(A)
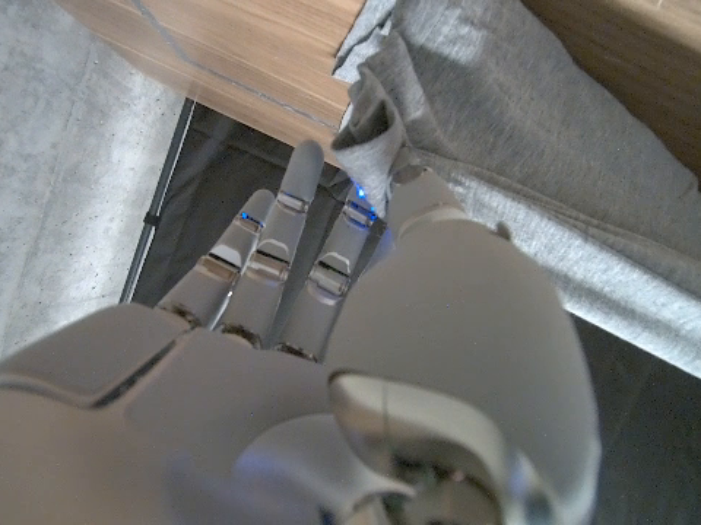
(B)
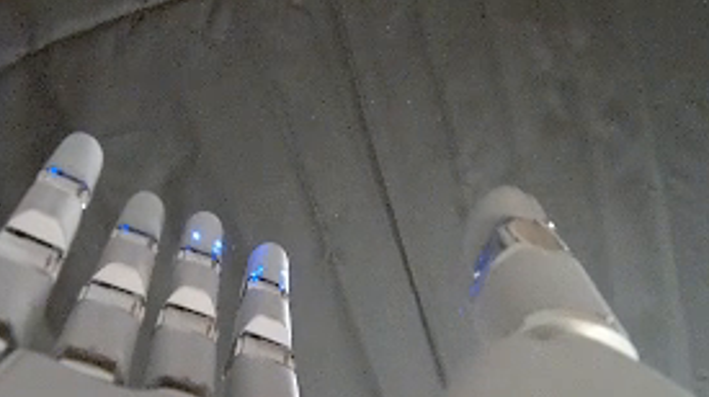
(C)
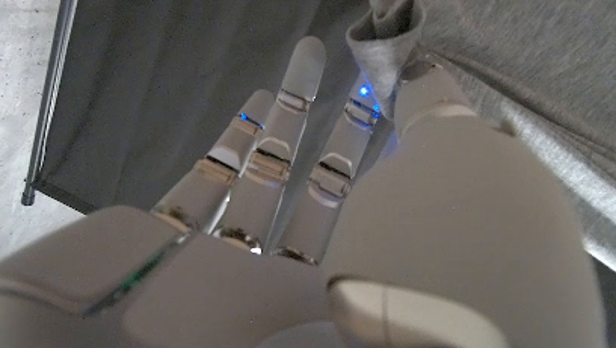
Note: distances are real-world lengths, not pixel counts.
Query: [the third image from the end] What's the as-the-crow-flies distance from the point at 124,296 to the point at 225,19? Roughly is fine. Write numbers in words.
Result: Sixty-five centimetres
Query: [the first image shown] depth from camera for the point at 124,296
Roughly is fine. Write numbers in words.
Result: Seventy-one centimetres
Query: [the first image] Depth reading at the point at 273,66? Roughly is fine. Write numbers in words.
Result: Thirty-six centimetres
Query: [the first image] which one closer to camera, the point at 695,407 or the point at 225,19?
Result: The point at 225,19
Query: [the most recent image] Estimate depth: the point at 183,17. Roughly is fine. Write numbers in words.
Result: Fifty-eight centimetres
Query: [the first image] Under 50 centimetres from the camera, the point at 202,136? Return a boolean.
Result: False
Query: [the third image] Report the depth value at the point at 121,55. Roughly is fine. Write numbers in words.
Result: Sixty-two centimetres
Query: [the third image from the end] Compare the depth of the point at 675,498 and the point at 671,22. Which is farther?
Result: The point at 675,498
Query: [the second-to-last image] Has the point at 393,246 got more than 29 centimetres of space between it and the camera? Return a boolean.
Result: True
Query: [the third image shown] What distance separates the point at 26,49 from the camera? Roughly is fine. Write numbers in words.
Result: Sixty-seven centimetres
